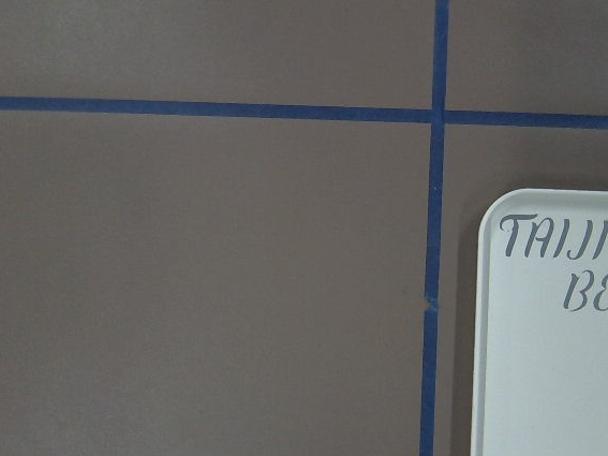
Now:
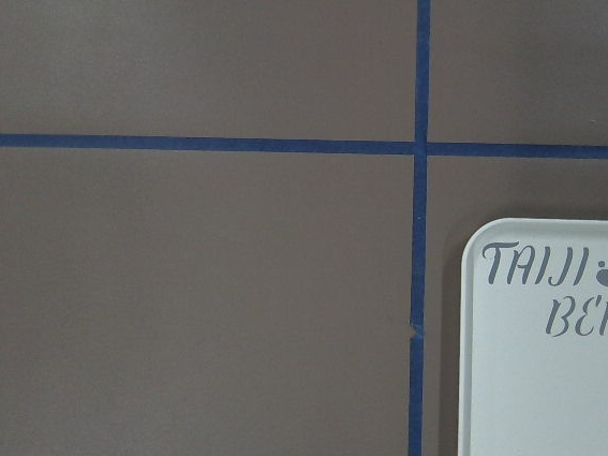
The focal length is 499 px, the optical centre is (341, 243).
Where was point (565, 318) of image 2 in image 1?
[583, 292]
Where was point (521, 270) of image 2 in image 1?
[539, 243]
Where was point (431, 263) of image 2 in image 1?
[447, 235]
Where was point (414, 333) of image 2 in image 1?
[428, 306]
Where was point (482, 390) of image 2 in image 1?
[497, 365]
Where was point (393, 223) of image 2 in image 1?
[408, 193]
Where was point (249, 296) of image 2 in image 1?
[259, 267]
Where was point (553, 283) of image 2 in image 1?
[572, 257]
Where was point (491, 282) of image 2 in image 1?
[508, 255]
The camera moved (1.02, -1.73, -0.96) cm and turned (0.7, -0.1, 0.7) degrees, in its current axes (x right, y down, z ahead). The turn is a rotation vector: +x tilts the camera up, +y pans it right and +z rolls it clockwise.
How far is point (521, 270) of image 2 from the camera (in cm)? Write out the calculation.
Match in image 1: (539, 243)
Lens distortion: small
Corrected for the turn = (539, 243) rotated by (-0.7, 0.1, -0.7) degrees = (540, 247)
Parallax in y = 247 - 270 = -23 px
Pixels from centre = 247 - 243 = 4 px
Depth = (focal length * move down - pixels from centre * move ahead) / parallax = (499 * (-1.73) - 4 * (-0.96)) / (-23) = (-863.27 - (-3.84)) / (-23) = -859.43 / (-23) = 37.4 cm
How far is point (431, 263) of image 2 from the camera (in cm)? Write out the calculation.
Match in image 1: (447, 235)
Lens distortion: small
Corrected for the turn = (447, 235) rotated by (-0.7, 0.1, -0.7) degrees = (448, 240)
Parallax in y = 240 - 263 = -23 px
Pixels from centre = 240 - 243 = -3 px
Depth = (focal length * move down - pixels from centre * move ahead) / parallax = (499 * (-1.73) - (-3) * (-0.96)) / (-23) = (-863.27 - 2.88) / (-23) = -866.15 / (-23) = 37.7 cm
